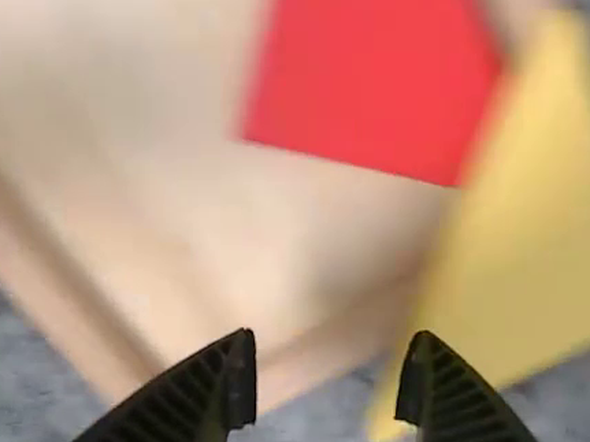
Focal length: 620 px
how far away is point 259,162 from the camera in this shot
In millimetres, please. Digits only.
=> 155
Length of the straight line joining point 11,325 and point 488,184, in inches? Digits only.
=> 5
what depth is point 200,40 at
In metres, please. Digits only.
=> 0.15
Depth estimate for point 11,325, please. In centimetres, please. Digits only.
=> 16
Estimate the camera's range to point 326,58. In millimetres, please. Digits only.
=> 153
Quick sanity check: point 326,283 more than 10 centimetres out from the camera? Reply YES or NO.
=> YES
